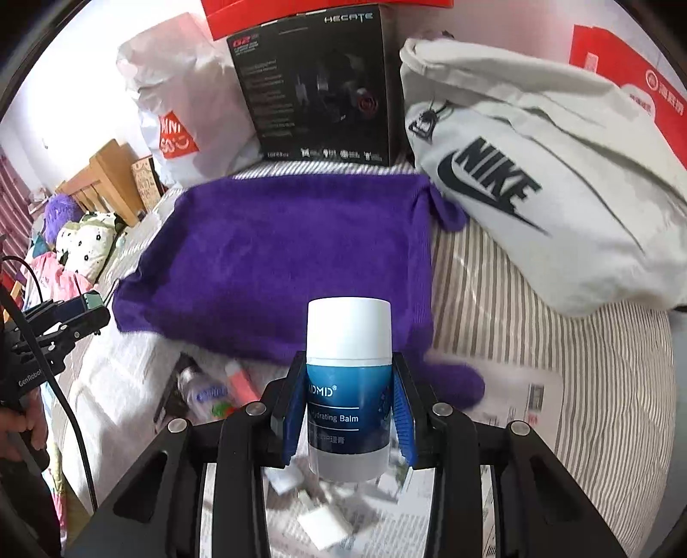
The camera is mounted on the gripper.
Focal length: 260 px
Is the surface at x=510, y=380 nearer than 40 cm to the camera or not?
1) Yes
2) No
1
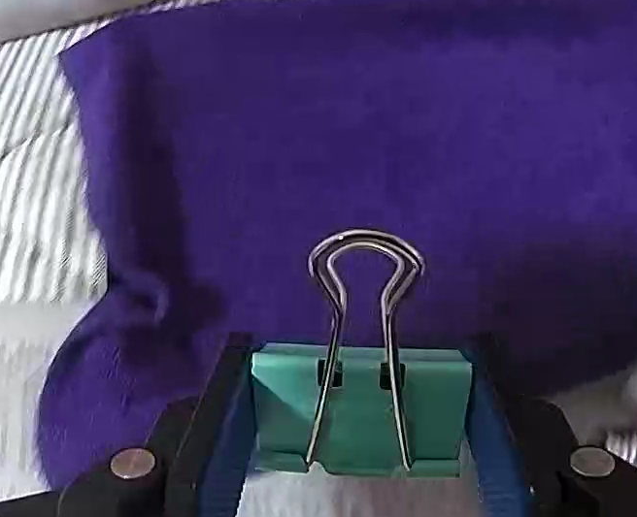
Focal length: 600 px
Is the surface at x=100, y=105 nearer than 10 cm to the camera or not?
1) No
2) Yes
1
